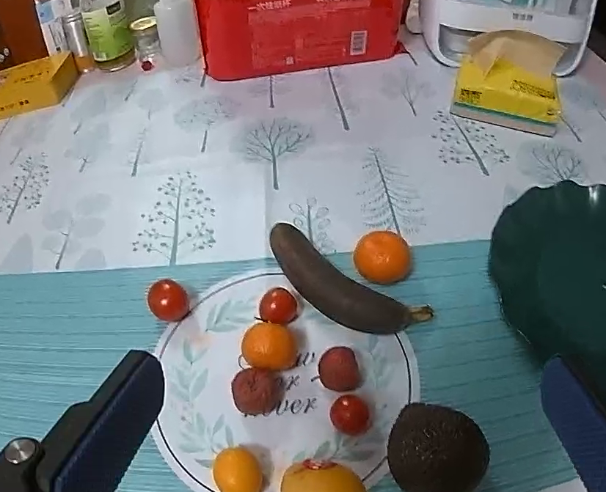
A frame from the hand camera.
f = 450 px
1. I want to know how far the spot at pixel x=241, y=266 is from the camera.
0.395 metres.
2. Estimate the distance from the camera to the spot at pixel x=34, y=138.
0.563 metres.
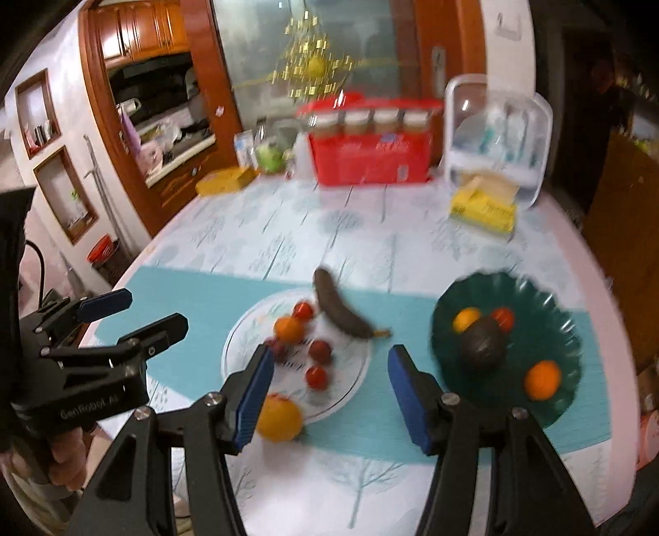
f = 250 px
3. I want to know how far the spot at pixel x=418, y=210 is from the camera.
0.501 metres.
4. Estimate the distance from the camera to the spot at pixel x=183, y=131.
1.524 metres.
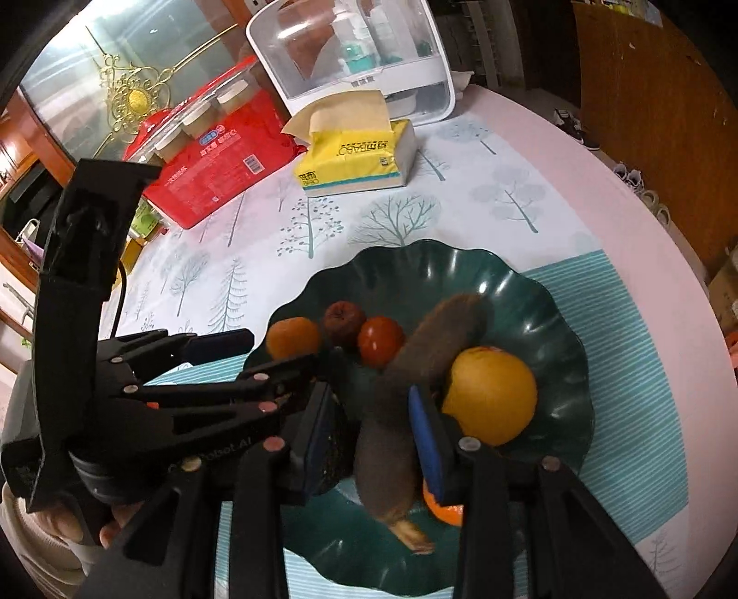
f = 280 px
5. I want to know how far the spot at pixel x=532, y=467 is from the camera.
0.067 metres.
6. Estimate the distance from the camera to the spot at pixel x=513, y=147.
0.276 metres.
